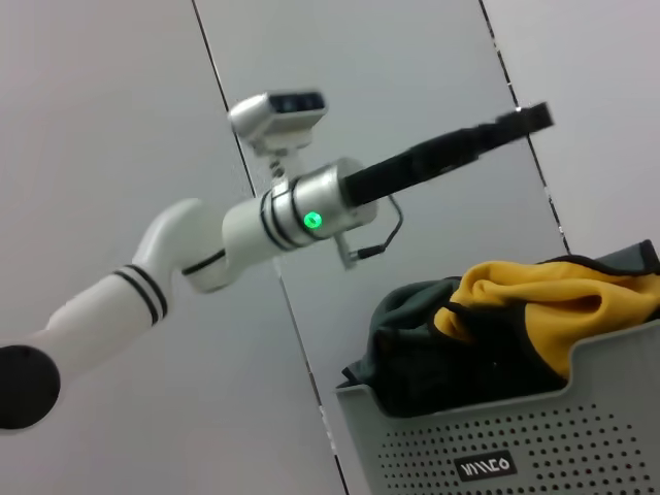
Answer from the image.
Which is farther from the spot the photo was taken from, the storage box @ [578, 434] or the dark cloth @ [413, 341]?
The dark cloth is deeper.
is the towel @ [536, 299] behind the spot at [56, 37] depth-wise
Nope
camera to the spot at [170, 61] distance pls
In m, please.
The spot at [170, 61] sits about 0.866 meters away.
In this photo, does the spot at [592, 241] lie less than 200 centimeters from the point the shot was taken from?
Yep
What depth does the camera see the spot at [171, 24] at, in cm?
It's 86.1 centimeters away.
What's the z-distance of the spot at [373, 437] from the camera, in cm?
63.5 centimeters or so.
